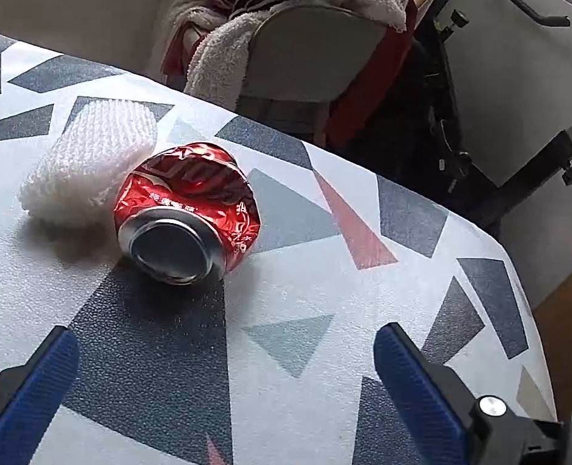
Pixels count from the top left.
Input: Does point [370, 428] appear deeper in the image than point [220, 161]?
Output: No
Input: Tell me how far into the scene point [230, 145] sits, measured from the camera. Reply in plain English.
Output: From the viewpoint of this photo, point [230, 145] is 14.6 in away.
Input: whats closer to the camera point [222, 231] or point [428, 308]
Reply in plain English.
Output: Looking at point [222, 231] and point [428, 308], what sits nearer the lens is point [222, 231].
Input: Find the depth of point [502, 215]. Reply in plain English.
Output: Looking through the camera, point [502, 215] is about 32.4 in away.
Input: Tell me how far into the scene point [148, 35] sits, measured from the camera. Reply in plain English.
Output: Seen from the camera, point [148, 35] lies at a depth of 39.7 in.
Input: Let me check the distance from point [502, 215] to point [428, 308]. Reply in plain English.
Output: Measured in 3D, the distance from point [502, 215] to point [428, 308] is 26.4 in.
